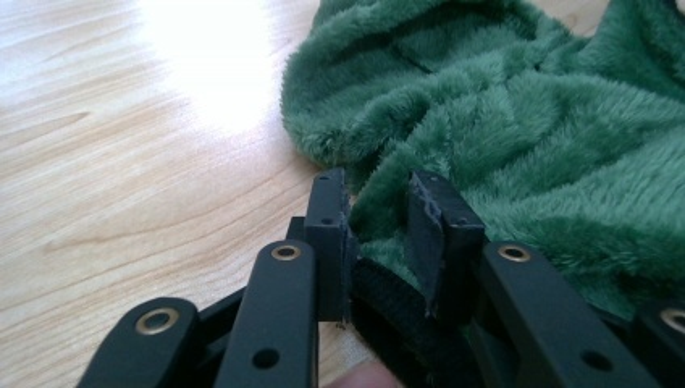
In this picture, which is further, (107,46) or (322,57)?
(107,46)

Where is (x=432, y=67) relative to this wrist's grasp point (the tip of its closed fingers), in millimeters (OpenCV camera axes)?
(27, -58, 30)

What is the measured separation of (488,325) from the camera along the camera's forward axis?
2.59 inches

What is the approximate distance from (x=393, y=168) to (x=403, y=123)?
0.057ft

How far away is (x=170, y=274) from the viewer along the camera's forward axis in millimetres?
109

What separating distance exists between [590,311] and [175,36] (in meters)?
0.203

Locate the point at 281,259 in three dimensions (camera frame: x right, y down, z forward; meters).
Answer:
(-0.011, 0.013, 0.067)

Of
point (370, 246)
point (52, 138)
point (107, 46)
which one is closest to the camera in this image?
point (370, 246)

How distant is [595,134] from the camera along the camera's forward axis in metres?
0.100

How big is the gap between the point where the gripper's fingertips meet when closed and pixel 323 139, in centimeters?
2.9

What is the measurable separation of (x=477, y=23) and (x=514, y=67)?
47 mm

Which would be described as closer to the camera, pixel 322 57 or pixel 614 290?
pixel 614 290

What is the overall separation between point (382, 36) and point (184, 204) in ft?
0.344

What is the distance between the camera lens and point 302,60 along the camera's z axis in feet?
0.462

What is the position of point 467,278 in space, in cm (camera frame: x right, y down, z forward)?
(2.7, 1.8, 7.4)

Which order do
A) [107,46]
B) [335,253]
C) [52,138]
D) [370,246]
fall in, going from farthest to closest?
1. [107,46]
2. [52,138]
3. [370,246]
4. [335,253]

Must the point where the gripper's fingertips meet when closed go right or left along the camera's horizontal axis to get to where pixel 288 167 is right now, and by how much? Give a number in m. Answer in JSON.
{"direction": "left", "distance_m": 0.031}

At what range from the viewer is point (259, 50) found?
0.175 m

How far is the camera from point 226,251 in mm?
114

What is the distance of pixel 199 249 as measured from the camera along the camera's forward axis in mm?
114

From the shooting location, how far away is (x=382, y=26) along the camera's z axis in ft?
0.462

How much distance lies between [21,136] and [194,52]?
0.262ft

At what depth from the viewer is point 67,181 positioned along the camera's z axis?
126 mm

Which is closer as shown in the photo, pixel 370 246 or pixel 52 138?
pixel 370 246

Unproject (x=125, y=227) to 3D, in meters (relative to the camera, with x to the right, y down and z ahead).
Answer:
(-0.073, 0.011, 0.117)

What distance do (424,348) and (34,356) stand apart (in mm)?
103

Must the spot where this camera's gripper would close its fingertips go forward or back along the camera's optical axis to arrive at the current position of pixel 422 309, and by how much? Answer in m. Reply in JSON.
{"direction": "back", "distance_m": 0.032}
